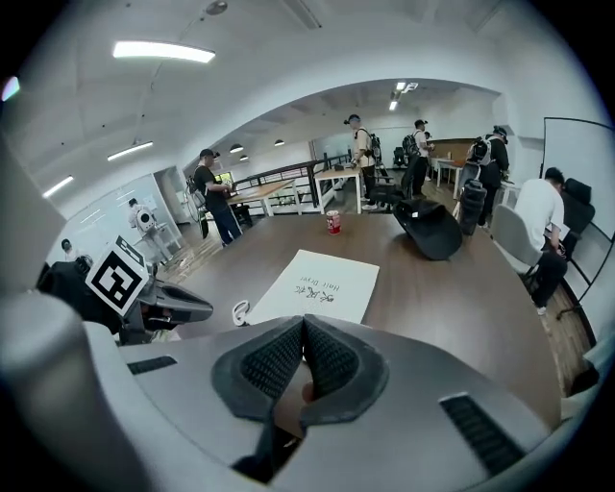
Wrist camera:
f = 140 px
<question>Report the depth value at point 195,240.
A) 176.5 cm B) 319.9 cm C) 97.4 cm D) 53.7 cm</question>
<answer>B</answer>
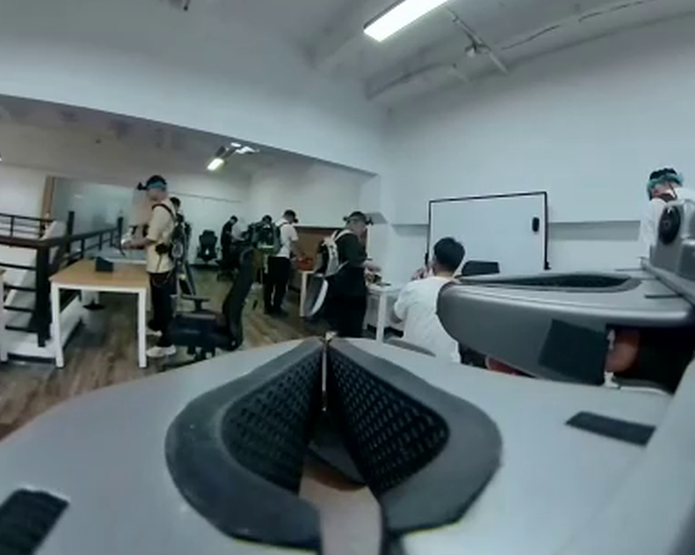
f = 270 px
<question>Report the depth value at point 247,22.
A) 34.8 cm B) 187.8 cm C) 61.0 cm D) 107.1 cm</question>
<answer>B</answer>
